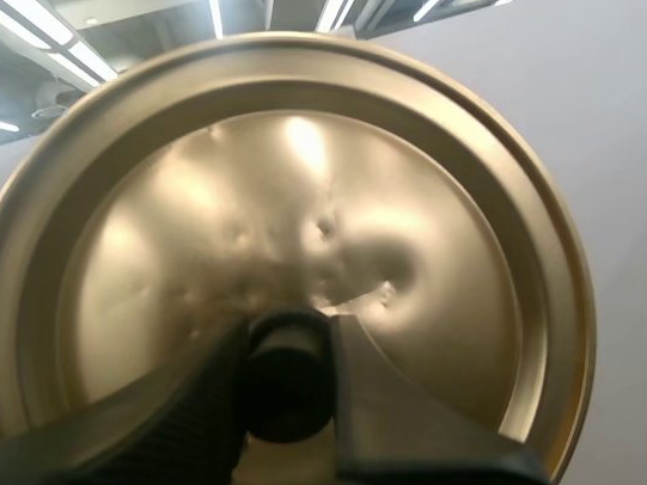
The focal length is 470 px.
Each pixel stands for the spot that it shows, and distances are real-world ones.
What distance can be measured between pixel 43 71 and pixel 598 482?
458.4cm

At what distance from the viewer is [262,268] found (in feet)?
0.543

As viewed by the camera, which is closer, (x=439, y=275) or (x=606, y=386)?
(x=439, y=275)

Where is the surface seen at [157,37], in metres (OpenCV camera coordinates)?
(-1.497, -1.855, 4.199)

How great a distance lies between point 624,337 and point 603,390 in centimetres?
7.4

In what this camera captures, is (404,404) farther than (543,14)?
No

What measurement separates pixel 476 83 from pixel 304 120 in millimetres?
418

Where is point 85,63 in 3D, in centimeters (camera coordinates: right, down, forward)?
(-160.9, -121.4, 317.2)

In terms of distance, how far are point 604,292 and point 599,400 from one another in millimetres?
144

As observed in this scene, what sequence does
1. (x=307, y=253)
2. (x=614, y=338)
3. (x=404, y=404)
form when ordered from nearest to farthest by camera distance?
(x=404, y=404) → (x=307, y=253) → (x=614, y=338)

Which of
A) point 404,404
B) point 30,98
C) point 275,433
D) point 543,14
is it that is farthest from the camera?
point 30,98

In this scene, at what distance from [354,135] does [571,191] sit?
482 millimetres

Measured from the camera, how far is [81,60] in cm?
308.7

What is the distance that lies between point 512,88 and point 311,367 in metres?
0.510

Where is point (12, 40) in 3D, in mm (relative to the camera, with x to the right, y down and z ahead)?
(-2014, -1318, 3054)

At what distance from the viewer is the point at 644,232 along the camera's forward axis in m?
0.573

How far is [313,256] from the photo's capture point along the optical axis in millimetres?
166

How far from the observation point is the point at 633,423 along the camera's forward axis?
0.601 m

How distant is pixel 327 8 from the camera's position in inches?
144.20

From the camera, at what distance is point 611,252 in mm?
568

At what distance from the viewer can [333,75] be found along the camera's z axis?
6.25 inches

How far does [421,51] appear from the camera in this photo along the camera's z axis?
50.6cm

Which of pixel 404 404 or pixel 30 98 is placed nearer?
pixel 404 404
